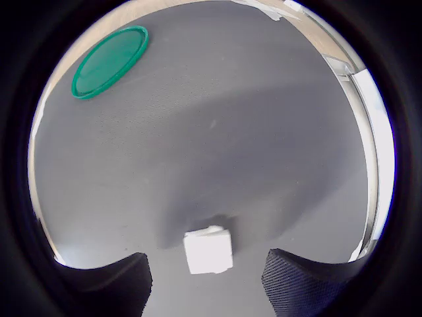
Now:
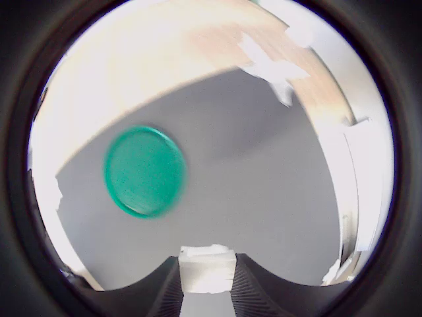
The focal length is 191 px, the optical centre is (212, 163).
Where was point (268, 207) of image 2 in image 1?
[265, 92]
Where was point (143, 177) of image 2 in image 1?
[109, 59]
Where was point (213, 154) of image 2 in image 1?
[189, 33]
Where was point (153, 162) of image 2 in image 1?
[123, 46]
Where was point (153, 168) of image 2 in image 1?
[122, 50]
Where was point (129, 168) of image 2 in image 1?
[101, 58]
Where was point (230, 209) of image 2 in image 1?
[201, 81]
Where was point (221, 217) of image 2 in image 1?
[185, 91]
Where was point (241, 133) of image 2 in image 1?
[225, 23]
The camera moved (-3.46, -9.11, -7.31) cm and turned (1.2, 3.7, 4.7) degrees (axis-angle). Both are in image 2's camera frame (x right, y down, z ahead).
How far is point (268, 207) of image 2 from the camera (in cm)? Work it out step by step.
In image 1: (265, 92)
Lens distortion: too large to triangulate
Depth ≈ 18.3 cm
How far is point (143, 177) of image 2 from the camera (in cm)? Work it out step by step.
In image 1: (109, 59)
Lens distortion: too large to triangulate
Depth ≈ 16.8 cm
